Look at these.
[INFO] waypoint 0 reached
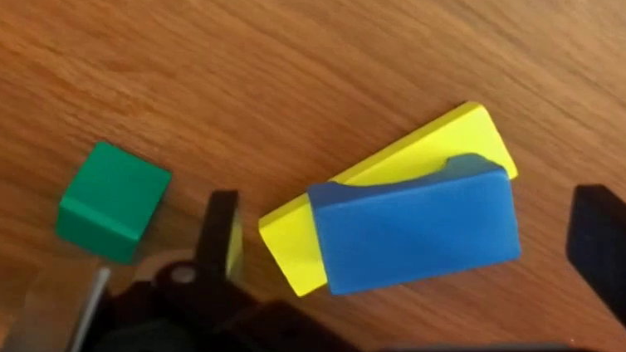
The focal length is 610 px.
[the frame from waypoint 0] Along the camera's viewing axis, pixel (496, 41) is 22.4 cm out.
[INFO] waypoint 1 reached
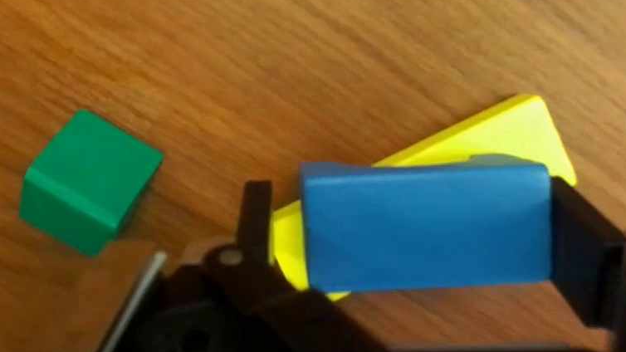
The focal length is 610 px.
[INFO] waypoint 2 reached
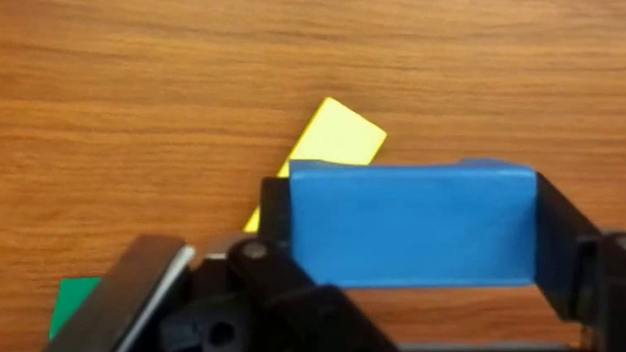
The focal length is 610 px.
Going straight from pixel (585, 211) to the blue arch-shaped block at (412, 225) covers 15.6 cm.
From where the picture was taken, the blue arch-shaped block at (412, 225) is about 15.5 cm away.
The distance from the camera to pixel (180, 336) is 11.4 cm.
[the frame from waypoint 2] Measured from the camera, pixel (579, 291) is 13.3 cm away.
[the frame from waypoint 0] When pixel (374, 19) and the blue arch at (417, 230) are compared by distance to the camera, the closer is the blue arch at (417, 230).
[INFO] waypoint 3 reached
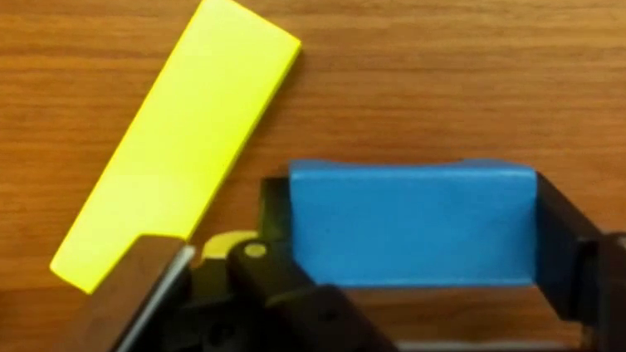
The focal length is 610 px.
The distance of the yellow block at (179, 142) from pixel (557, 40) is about 11.4 cm.
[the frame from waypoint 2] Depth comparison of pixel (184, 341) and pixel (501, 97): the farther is pixel (501, 97).
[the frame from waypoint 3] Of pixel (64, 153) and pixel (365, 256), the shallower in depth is pixel (365, 256).
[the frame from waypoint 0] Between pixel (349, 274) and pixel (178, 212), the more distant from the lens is pixel (178, 212).
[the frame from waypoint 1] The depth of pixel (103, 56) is 18.7 cm.
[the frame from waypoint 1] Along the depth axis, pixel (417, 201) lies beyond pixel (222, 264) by 3.8 cm.
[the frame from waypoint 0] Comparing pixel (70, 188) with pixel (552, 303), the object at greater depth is pixel (552, 303).
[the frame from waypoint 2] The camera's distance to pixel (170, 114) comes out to 26.4 cm.
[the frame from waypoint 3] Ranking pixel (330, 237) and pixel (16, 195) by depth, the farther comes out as pixel (16, 195).
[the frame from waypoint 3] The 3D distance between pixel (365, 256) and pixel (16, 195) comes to 11.1 cm.
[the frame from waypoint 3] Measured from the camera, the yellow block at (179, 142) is 16.8 cm away.
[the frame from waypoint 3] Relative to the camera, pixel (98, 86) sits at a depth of 18.4 cm.
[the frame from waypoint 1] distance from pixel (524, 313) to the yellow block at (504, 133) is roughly 6.6 cm
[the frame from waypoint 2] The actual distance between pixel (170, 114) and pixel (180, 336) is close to 16.4 cm.
